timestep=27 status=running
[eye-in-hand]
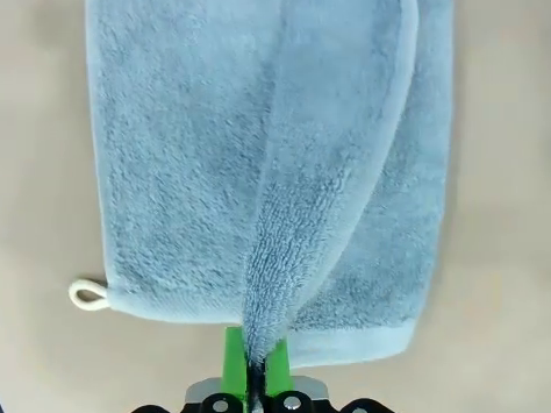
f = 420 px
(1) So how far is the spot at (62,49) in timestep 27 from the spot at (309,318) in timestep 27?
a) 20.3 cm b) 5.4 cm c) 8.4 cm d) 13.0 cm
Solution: a
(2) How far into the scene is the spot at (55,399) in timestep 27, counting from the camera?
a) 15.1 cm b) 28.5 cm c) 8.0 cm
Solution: b
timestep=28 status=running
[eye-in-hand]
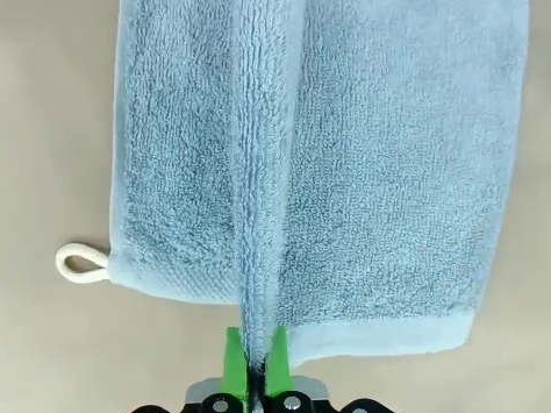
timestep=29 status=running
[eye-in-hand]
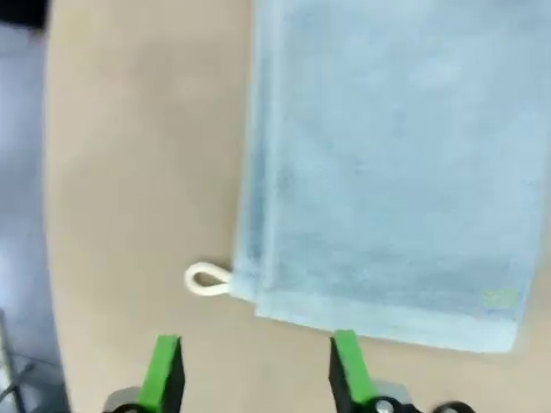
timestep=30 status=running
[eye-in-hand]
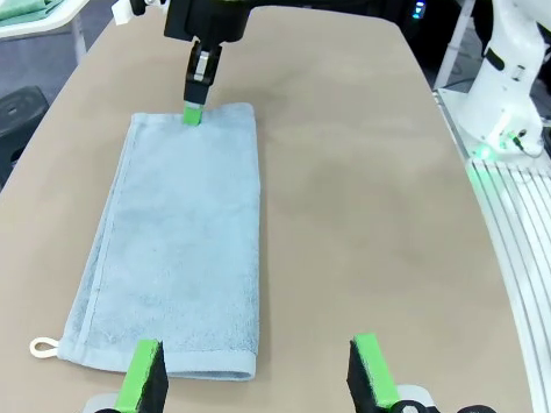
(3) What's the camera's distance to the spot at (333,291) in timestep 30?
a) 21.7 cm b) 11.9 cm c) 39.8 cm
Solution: c
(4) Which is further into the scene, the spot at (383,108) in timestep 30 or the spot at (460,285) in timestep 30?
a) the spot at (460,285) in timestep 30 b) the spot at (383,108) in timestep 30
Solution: b
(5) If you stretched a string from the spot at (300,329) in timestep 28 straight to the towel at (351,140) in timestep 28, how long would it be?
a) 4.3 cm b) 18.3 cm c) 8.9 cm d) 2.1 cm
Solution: c
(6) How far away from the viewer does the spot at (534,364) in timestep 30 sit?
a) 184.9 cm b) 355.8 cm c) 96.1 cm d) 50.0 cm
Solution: d
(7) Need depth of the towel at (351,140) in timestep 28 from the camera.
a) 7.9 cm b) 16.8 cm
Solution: b
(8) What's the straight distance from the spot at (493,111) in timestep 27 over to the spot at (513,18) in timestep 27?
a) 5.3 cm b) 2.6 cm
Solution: a
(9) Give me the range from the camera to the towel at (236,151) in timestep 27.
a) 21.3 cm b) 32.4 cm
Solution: a
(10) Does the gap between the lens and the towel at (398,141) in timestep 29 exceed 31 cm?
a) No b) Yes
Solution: a
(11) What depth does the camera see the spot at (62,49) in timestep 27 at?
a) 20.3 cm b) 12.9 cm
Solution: a
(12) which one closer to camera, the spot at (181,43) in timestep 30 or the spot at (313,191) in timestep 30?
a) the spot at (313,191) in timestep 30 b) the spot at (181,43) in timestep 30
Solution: a
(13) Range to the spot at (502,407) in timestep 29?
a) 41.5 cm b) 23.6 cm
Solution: b
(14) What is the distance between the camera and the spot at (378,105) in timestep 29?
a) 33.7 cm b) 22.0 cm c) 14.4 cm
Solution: b
